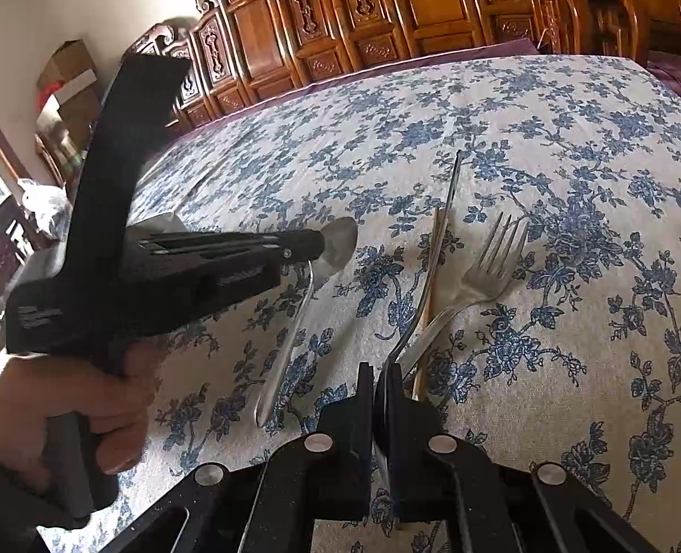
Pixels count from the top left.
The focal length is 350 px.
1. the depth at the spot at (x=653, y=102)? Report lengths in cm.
It's 24.9 cm away.
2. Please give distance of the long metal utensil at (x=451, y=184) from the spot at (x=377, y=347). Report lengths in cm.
Roughly 15.1 cm in a straight line.
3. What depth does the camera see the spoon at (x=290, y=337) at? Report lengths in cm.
Looks like 22.0 cm.
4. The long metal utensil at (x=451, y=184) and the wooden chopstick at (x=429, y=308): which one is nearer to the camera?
Going with the wooden chopstick.
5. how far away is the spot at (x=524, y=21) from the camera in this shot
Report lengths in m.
Roughly 0.794 m from the viewpoint.
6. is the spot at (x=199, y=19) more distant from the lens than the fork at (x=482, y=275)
Yes.
